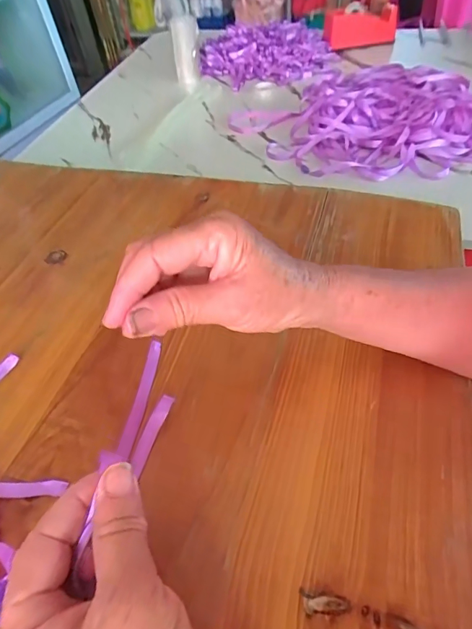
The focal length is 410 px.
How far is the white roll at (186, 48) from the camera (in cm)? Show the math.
Opposite edges: (181, 15), (191, 90)
True span ≈ 14.6 cm
Span in the image = √((191 - 181)² + (90 - 15)²) = 76 px
Depth = focal length · true span / span in the image = 410 · 14.6 / 76 = 78.8 cm
